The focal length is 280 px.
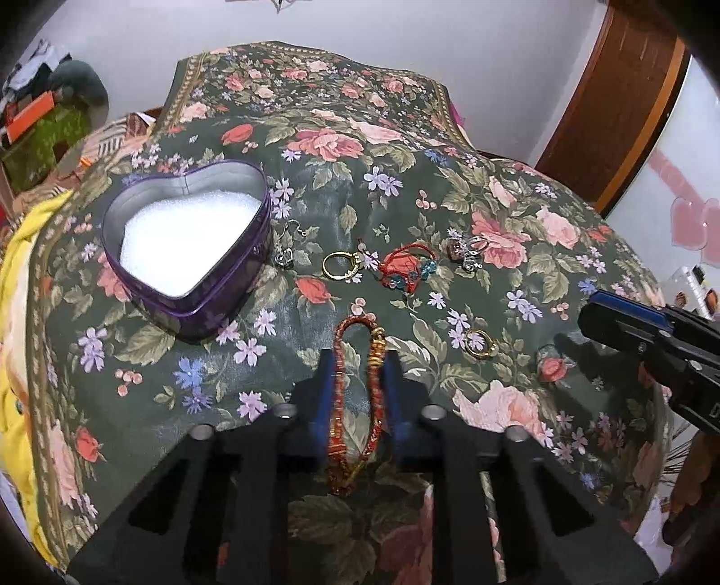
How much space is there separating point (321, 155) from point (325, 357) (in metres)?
0.144

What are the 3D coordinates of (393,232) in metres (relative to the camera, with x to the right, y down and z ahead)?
(0.021, -0.038, 0.181)

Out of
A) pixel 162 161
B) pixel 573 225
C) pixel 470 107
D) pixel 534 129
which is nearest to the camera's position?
pixel 162 161

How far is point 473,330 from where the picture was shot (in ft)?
0.495

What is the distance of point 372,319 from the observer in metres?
0.138

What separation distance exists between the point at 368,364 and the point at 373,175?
129mm

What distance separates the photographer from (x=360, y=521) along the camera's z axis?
7.9 cm

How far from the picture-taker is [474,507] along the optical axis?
4.1 cm

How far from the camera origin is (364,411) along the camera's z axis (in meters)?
0.110

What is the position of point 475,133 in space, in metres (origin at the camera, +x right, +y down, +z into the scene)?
(0.797, -1.088, 1.582)

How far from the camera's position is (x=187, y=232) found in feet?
0.369

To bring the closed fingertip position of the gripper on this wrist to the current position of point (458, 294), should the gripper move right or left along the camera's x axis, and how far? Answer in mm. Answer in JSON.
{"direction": "right", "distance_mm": 60}

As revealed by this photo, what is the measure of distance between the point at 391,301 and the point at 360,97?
560 millimetres

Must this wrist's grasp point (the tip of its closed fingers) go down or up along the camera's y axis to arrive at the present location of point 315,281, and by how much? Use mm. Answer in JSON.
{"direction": "up", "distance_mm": 39}

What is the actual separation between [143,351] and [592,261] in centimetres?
30.6

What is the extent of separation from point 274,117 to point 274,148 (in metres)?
0.055

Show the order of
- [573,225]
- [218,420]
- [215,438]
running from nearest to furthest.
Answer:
[215,438]
[218,420]
[573,225]

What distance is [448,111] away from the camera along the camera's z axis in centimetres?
65.2

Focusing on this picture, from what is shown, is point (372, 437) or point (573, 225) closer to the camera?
point (372, 437)

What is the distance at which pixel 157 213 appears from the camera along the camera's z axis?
0.117 metres

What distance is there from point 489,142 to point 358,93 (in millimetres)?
1625

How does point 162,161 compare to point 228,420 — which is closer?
point 228,420

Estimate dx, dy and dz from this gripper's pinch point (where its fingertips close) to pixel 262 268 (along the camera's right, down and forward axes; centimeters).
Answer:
(-5.3, -4.6, 1.2)

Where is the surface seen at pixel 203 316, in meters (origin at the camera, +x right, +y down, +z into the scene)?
(-0.066, 0.011, 0.103)

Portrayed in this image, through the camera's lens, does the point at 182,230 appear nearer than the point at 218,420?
No

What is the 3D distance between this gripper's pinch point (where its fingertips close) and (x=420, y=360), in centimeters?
2.9

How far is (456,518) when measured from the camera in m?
0.039
